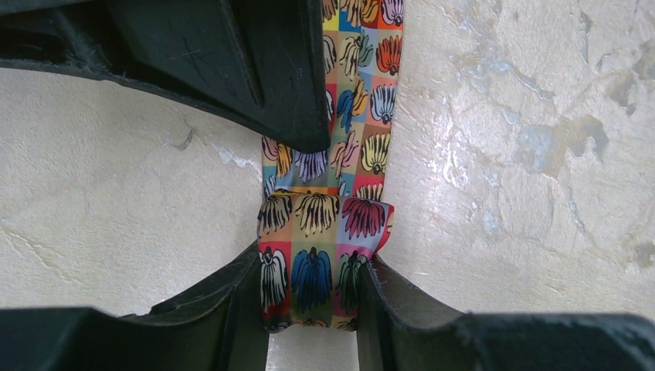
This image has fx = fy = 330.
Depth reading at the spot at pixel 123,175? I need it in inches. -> 6.1 inches
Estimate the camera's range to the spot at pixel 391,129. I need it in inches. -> 6.4 inches
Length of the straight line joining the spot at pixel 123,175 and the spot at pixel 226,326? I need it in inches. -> 4.6 inches
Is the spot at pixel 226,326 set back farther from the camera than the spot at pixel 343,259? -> no
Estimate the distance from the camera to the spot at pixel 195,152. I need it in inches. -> 6.2 inches
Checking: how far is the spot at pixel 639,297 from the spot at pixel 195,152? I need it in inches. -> 9.1 inches
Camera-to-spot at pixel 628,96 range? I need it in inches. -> 6.6 inches
